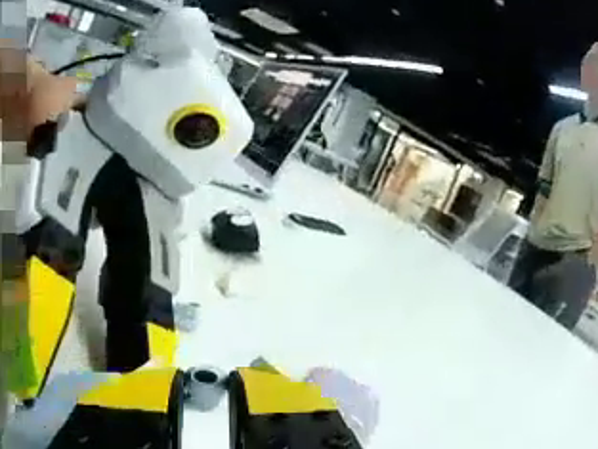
Q1. Is it the case that the point at column 121, row 146 lies farther from the camera than the point at column 121, row 436?
A1. Yep.

Q2. Find the distance between the point at column 532, row 58 and the camera. Report lengths in inches. Roughly is fine. Leave out the unit.
A2. 130

Q3. The point at column 121, row 146 to the point at column 213, row 249, how far in inches? Roughly is fine. Leave out the unit.
A3. 8

Q4. So how far away from us is the point at column 218, row 444 in this picture in inches? Roughly is fine. Leave out the unit.
A4. 6

Q5. Depth estimate for the point at column 213, row 249, please. Report lengths in inches. Roughly is fine. Leave out the unit.
A5. 15

Q6. Please estimate how far the point at column 266, row 184 lies from the point at column 75, row 228. Report lengths in inches. Roughly is fine. Leave out the unit.
A6. 21

Q7. In terms of distance to the camera, which is greater: the point at column 266, row 184 or the point at column 75, row 228?
A7. point at column 266, row 184

